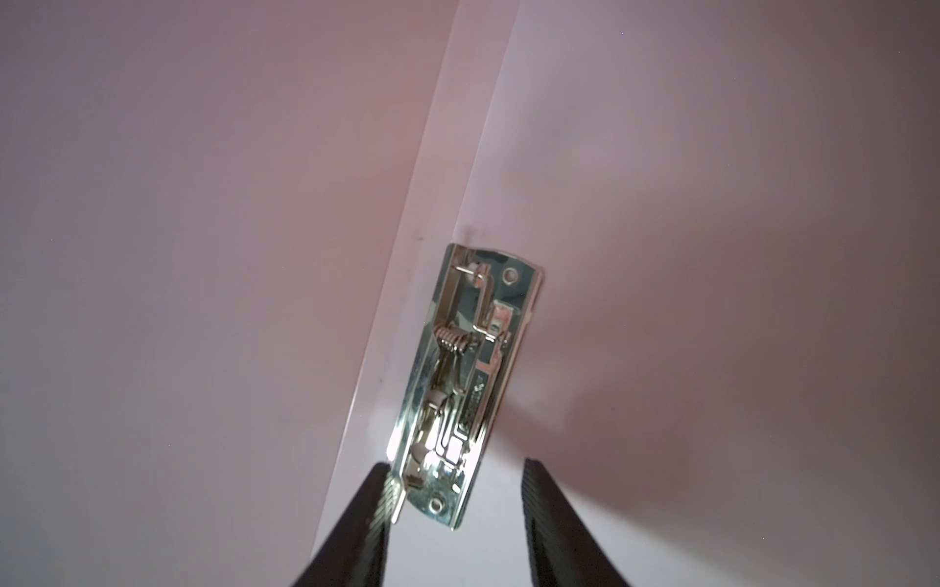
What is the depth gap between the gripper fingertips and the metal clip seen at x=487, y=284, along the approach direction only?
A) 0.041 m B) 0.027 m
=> A
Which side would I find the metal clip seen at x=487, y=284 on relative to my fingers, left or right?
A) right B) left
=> A
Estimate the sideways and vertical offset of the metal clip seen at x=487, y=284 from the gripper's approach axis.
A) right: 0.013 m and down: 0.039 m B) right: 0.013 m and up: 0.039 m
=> B
